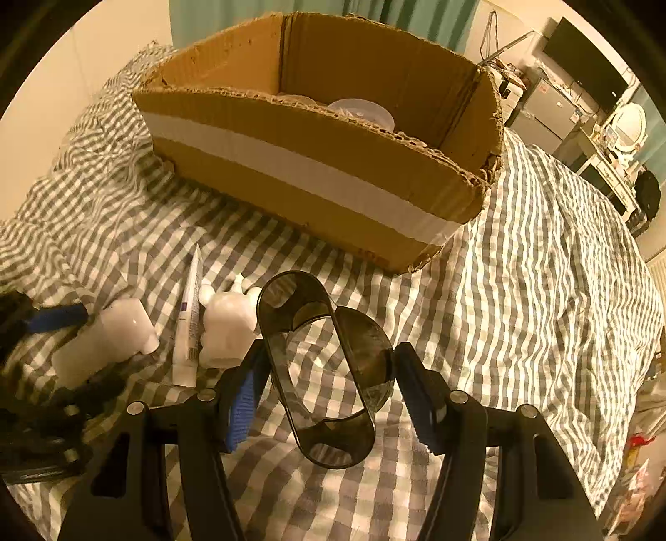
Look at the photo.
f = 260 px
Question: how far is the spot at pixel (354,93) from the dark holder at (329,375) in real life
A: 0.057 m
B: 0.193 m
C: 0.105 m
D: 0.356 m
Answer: D

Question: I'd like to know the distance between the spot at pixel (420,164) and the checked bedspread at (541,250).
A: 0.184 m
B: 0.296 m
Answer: B

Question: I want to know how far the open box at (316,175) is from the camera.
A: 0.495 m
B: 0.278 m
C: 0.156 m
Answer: C

